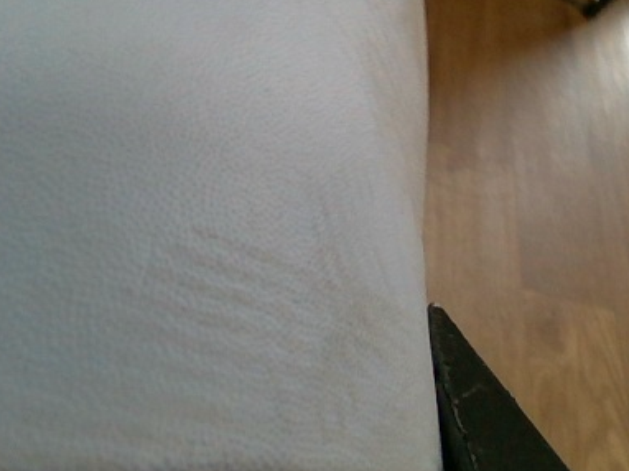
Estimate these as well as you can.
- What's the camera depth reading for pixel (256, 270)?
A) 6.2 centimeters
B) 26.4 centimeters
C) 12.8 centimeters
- A
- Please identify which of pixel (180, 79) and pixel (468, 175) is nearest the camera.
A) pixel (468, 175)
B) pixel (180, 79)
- B
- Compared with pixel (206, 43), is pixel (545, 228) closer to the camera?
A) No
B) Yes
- A
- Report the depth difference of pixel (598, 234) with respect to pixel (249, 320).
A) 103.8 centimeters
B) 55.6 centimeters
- B
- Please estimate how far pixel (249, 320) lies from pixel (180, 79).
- 2.5 centimeters.
